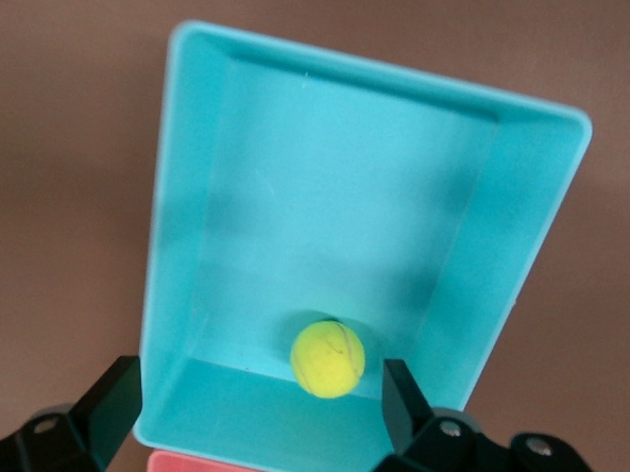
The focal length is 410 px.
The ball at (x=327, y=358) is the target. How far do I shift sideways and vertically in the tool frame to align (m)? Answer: 0.041 m to the right / 0.073 m down
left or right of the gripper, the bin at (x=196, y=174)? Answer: left
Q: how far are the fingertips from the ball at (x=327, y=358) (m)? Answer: 0.181 m
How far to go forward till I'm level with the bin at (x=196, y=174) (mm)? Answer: 159 mm
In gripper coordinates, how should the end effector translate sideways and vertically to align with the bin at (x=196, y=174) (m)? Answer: 0.061 m to the left / 0.075 m up
